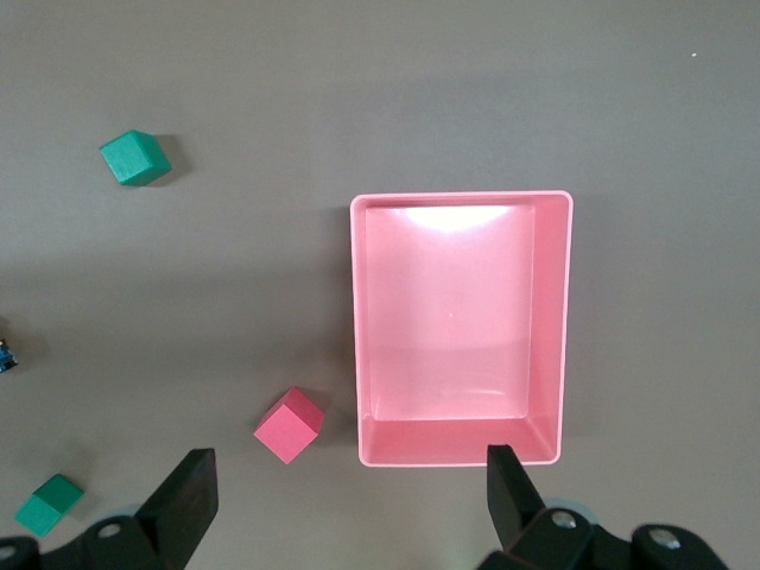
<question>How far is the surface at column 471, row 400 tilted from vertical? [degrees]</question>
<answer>90°</answer>
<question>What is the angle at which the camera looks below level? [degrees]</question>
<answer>80°</answer>
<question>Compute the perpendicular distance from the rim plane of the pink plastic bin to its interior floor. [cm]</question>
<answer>9.3 cm</answer>
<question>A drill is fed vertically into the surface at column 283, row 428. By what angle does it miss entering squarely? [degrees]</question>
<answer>0°</answer>
